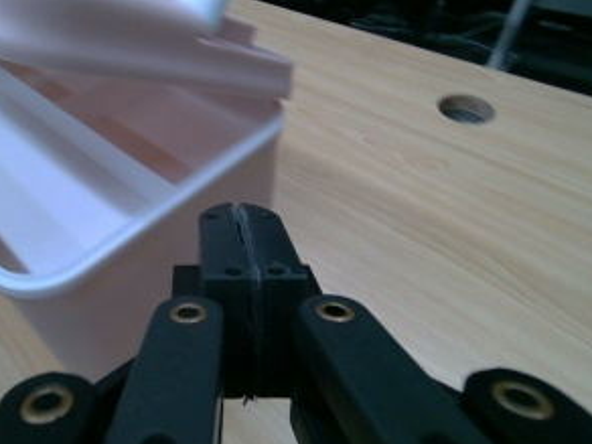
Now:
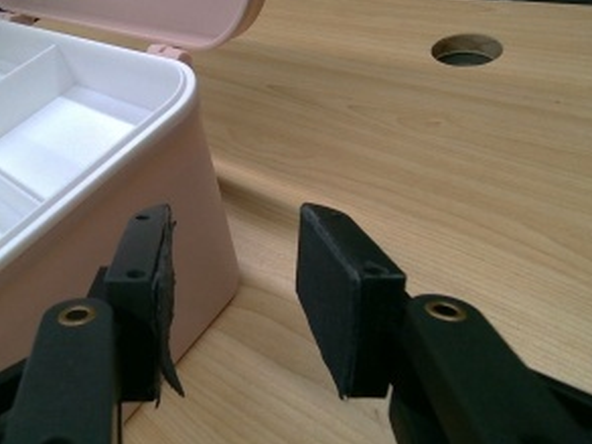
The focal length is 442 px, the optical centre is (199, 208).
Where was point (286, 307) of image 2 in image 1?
hidden
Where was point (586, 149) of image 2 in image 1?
[546, 207]
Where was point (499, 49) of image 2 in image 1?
[492, 113]
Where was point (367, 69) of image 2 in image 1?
[383, 110]
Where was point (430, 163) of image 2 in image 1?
[426, 198]
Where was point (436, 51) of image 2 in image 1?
[441, 105]
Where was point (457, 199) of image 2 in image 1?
[443, 230]
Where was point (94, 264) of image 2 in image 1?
[192, 234]
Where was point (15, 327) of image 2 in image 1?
[140, 269]
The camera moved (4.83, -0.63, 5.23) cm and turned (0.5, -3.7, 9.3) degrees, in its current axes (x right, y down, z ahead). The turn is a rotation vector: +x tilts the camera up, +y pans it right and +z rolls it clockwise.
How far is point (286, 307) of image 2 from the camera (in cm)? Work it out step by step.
Match in image 1: hidden, so can't triangulate
Depth by eye ≈ 23.5 cm
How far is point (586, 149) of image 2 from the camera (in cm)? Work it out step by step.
Match in image 1: (546, 207)
Lens distortion: small
Corrected for the turn = (546, 207) rotated by (-0.5, 3.7, -9.3) degrees = (590, 149)
Disparity in x = 590 - 586 = 4 px, too small to triangulate
Depth by eye ≈ 26.0 cm
